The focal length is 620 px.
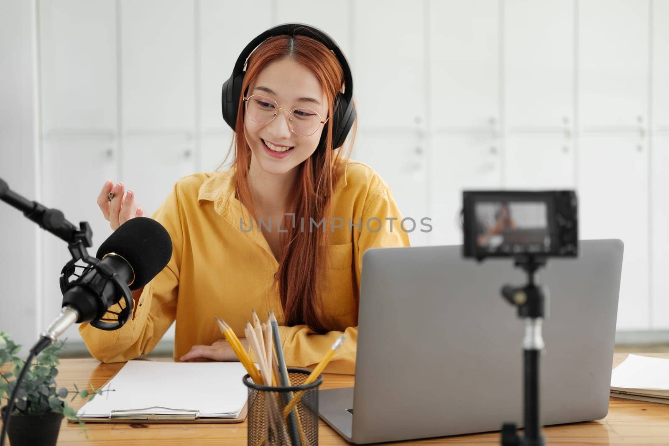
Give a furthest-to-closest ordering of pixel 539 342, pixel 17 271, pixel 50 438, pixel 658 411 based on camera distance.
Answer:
pixel 17 271, pixel 658 411, pixel 50 438, pixel 539 342

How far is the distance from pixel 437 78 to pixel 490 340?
250cm

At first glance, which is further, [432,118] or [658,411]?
[432,118]

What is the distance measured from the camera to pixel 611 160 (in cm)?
316

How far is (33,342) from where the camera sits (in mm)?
2896

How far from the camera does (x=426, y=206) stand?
311 cm

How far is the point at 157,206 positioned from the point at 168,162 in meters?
0.22

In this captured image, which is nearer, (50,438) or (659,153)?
(50,438)

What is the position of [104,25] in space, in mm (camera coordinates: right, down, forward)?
(-1082, -929, 2904)

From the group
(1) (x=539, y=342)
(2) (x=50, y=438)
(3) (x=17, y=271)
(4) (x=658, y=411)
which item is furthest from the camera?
(3) (x=17, y=271)

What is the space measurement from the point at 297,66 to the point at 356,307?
56 centimetres

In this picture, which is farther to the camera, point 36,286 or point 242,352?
point 36,286

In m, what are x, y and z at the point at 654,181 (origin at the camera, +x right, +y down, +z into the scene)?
(1.65, -0.21, 3.18)

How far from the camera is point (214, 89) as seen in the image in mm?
2984

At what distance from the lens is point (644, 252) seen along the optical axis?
3191mm

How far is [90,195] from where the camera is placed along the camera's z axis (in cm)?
296

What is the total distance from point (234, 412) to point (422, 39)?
99.7 inches

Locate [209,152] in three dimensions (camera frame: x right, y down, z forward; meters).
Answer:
(-0.61, -0.35, 3.03)

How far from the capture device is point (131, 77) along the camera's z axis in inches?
115

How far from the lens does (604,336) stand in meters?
0.78

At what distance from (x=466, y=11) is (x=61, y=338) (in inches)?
98.7

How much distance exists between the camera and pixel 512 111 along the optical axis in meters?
3.09

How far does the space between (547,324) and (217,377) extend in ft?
1.77
